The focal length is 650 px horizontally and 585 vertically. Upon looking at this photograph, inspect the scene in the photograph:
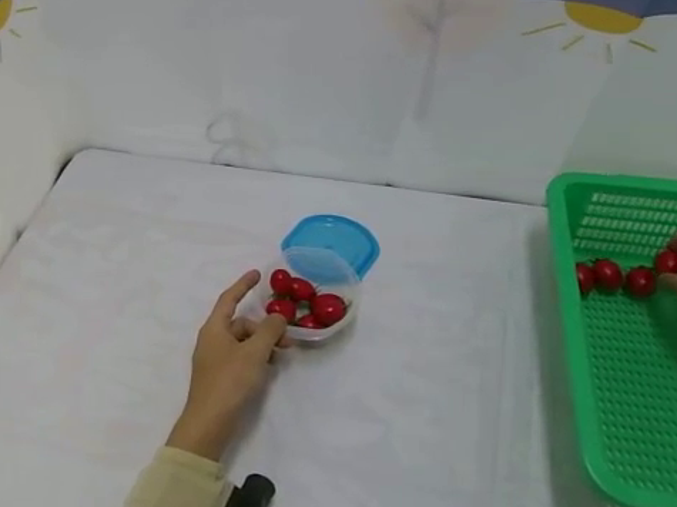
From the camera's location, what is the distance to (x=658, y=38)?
59.7 centimetres

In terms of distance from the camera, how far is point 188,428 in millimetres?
504

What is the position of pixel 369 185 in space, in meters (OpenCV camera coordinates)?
(0.037, -0.095, 0.813)

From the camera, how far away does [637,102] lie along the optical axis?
65.3cm

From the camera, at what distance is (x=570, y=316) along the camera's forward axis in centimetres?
57.7

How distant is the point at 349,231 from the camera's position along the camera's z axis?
75.8cm

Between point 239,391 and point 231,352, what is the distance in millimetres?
38

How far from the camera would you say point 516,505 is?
59.2cm

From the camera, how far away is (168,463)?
485 millimetres

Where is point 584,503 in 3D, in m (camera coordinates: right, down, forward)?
(0.199, 0.226, 0.598)

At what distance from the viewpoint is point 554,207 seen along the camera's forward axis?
0.658 m

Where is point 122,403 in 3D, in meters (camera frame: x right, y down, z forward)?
(-0.200, 0.153, 0.604)

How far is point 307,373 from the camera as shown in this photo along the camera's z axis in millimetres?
648

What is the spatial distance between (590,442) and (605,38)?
1.238 feet
